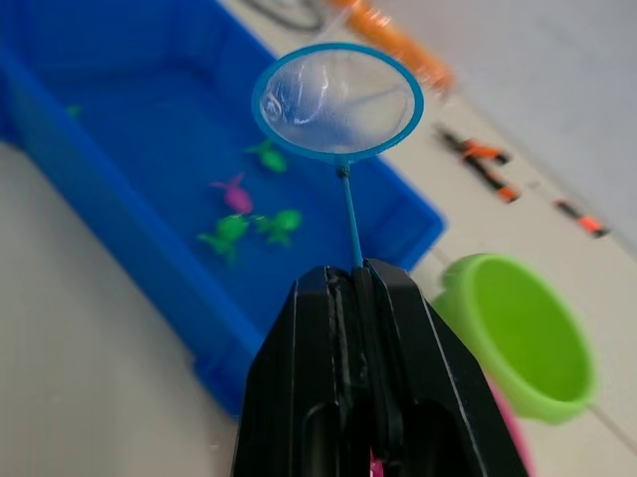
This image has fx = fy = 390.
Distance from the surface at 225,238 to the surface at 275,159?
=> Approx. 9.4 centimeters.
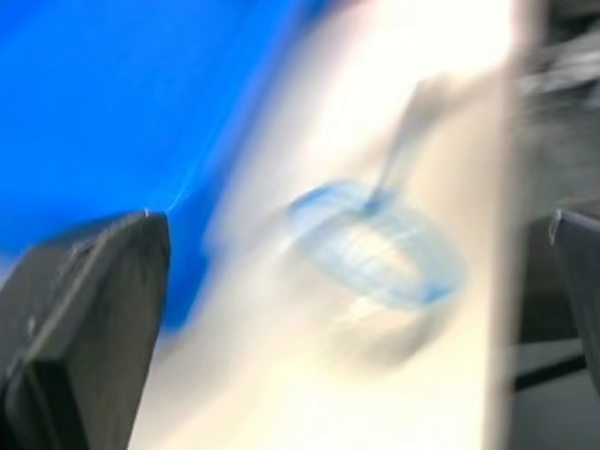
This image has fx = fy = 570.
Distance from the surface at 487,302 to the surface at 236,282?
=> Approx. 9.7 centimeters.
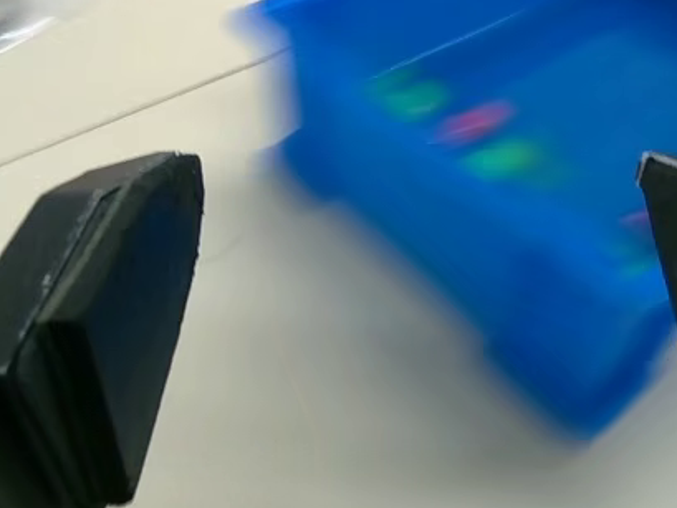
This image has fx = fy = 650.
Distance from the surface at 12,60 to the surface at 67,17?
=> Approx. 5.6 centimeters.
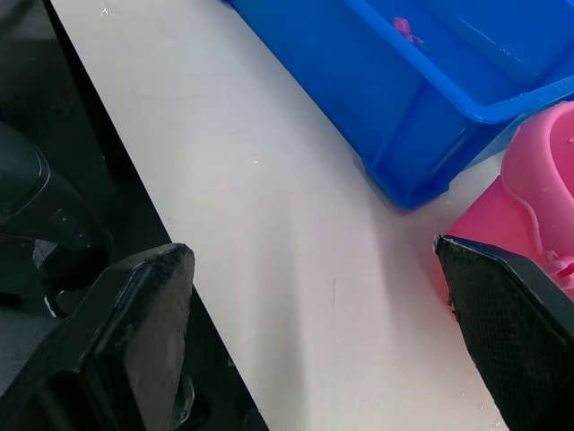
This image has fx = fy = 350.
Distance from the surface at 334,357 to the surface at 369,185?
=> Approx. 12.5 centimeters.
